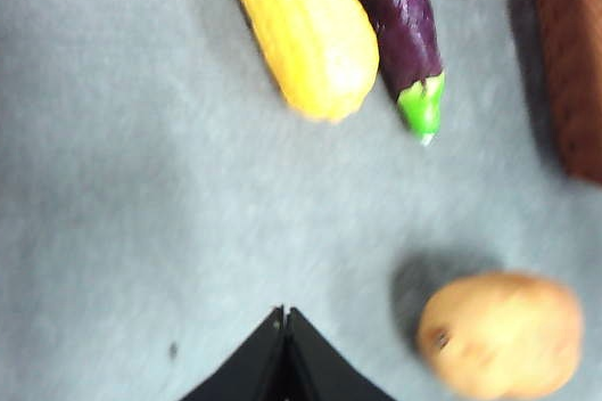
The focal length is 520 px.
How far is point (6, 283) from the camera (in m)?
0.170
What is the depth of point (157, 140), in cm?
20.2
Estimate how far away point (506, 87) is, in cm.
32.3
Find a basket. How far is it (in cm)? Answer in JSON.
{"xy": [590, 60], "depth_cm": 30.7}
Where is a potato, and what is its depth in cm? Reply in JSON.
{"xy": [501, 334], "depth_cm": 21.8}
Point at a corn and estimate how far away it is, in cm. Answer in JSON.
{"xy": [299, 26], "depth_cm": 20.8}
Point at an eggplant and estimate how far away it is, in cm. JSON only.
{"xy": [396, 15], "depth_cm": 24.3}
